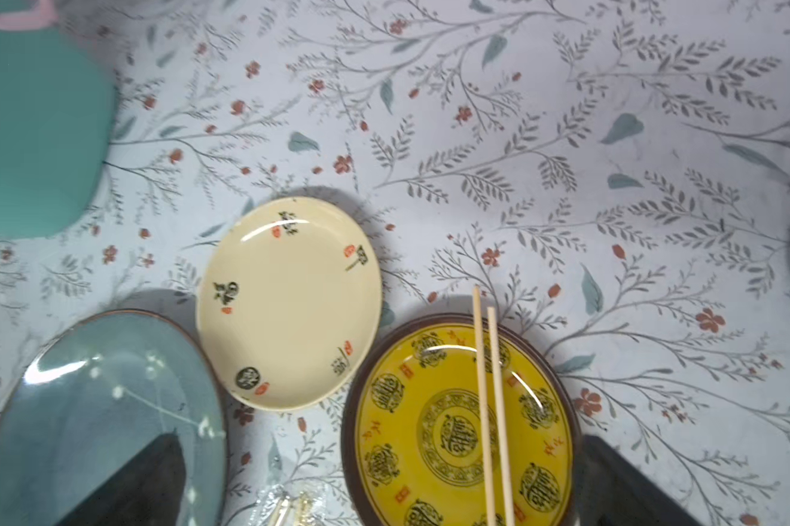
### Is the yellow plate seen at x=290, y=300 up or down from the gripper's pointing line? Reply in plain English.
For pointing at the yellow plate seen at x=290, y=300, the required vertical shift in the gripper's frame is down.

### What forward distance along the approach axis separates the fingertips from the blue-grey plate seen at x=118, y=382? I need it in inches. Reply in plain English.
Measured along the approach axis, the fingertips are short of the blue-grey plate seen at x=118, y=382 by 7.1 in.

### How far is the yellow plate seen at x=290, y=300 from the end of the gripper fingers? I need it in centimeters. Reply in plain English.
The straight-line distance between the gripper tips and the yellow plate seen at x=290, y=300 is 24.0 cm.

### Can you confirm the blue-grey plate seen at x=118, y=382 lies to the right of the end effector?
nope

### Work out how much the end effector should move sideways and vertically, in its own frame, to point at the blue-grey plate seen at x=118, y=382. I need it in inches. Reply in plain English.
The alignment correction needed for the blue-grey plate seen at x=118, y=382 in the end effector's frame is 8.6 in to the left and 6.4 in down.

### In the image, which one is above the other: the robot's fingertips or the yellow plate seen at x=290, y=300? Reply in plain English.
The yellow plate seen at x=290, y=300 appears above the robot's fingertips in the image.

